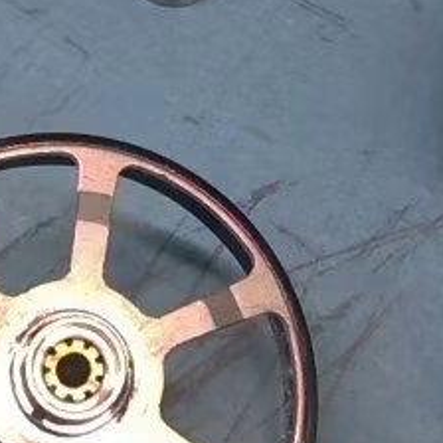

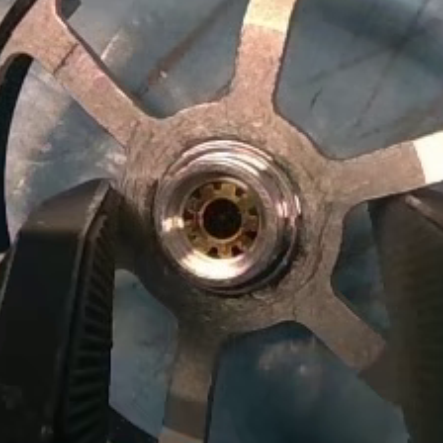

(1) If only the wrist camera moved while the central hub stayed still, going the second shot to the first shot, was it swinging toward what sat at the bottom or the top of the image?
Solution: The top.
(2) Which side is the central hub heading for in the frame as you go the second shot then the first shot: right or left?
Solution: Left.
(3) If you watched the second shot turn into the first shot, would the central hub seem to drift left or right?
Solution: Left.
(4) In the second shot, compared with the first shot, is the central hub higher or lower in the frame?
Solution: Higher.
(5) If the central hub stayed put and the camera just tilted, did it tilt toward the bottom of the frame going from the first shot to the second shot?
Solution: Yes.
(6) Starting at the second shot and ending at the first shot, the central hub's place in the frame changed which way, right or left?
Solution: Left.
